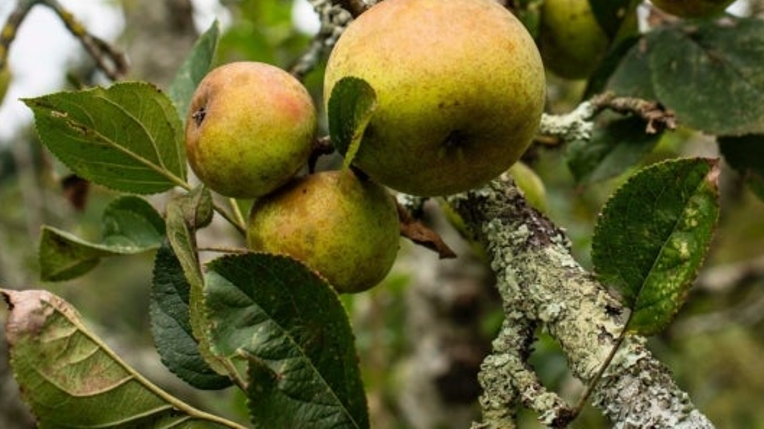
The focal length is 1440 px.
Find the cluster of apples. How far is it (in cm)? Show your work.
Pixel: (402, 146)
Endpoints: (220, 192), (537, 51)
Size in the image = √((537 − 220)² + (192 − 51)²) = 347 px
Physical size ≈ 12.3 cm
Distance = focal length × physical size / size in the image = 1440 × 12.3 / 347 = 51.0 cm
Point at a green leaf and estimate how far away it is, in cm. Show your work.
Pixel: (657, 237)
Endpoints: (630, 328), (683, 159)
Size in the image = √((683 − 630)² + (328 − 159)²) = 177 px
Physical size ≈ 5.9 cm
Distance = focal length × physical size / size in the image = 1440 × 5.9 / 177 = 48.0 cm
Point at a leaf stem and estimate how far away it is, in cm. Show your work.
Pixel: (602, 367)
Endpoints: (574, 416), (631, 312)
Size in the image = √((631 − 574)² + (416 − 312)²) = 119 px
Physical size ≈ 3.9 cm
Distance = focal length × physical size / size in the image = 1440 × 3.9 / 119 = 47.2 cm
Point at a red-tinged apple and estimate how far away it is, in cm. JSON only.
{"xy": [442, 90], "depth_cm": 48.4}
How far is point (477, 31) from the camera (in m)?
0.494
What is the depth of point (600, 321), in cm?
49.1
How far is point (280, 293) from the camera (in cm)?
46.9
